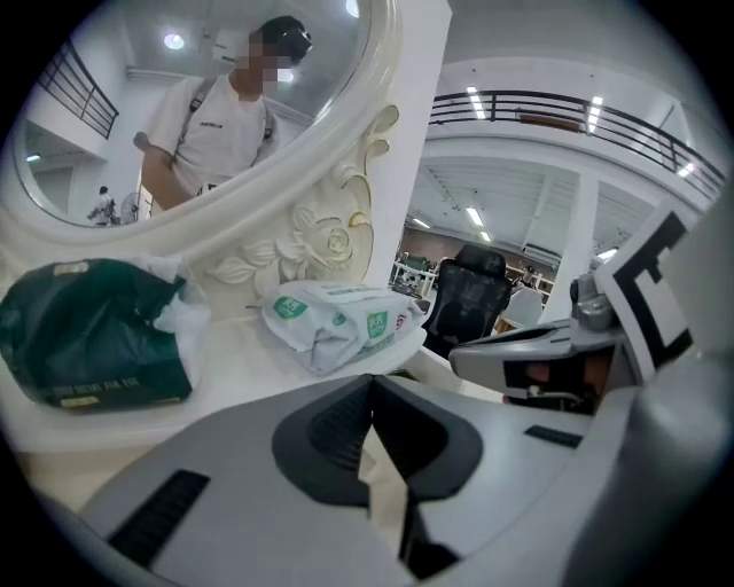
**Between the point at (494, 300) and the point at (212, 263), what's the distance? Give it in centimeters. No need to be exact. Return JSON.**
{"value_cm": 130}

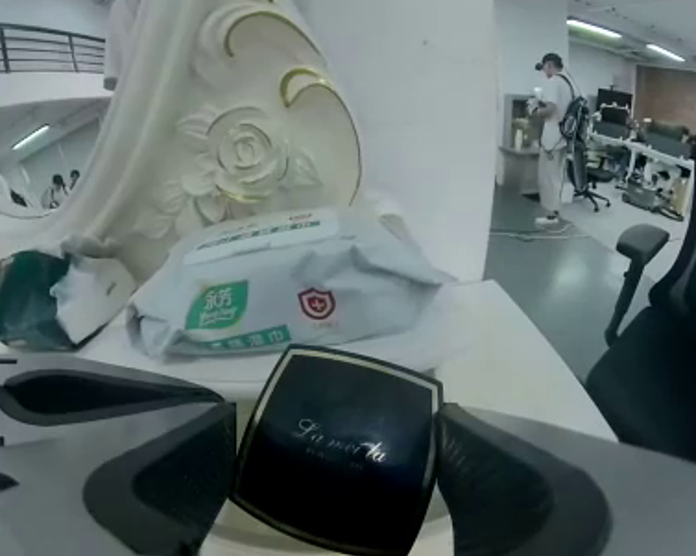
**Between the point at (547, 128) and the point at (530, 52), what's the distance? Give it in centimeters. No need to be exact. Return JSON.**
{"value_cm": 109}

